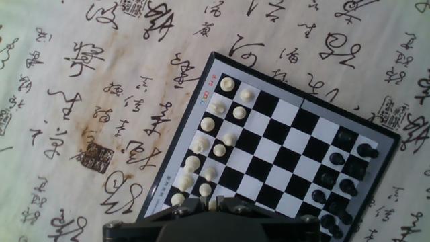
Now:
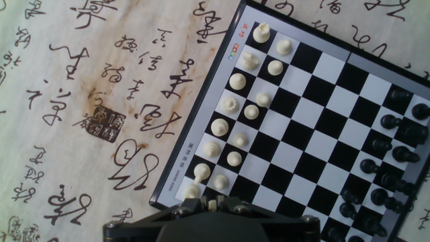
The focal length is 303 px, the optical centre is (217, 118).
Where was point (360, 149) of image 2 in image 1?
[312, 181]
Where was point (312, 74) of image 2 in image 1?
[270, 117]
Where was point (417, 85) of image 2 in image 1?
[362, 126]
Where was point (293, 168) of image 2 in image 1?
[255, 197]
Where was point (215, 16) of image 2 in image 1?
[189, 65]
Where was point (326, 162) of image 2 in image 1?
[283, 192]
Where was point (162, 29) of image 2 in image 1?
[144, 77]
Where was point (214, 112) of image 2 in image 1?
[188, 150]
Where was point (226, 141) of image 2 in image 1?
[198, 174]
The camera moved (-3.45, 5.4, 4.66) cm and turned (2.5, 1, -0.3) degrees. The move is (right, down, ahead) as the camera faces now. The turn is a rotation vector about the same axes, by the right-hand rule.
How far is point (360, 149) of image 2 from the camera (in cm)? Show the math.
Match in image 1: (312, 181)
Lens distortion: small
Without the rotation = (312, 181) rotated by (-2.5, -1, 0.3) degrees = (307, 195)
Shift in x = 307 - 360 = -53 px
Pixels from centre = 307 - 217 = 90 px
Depth = (focal length · move right - pixels from centre · move ahead) / shift = (303 · (-3.45) - 90 · 4.66) / (-53) = (-1045.35 - 419.4) / (-53) = -1464.75 / (-53) = 27.6 cm
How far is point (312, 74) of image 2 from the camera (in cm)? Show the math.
Match in image 1: (270, 117)
Lens distortion: small
Without the rotation = (270, 117) rotated by (-2.5, -1, 0.3) degrees = (265, 130)
Shift in y = 130 - 74 = 56 px
Pixels from centre = 130 - 118 = 12 px
Depth = (focal length · move down - pixels from centre · move ahead) / shift = (303 · 5.4 - 12 · 4.66) / 56 = (1636.2 - 55.92) / 56 = 1580.28 / 56 = 28.2 cm
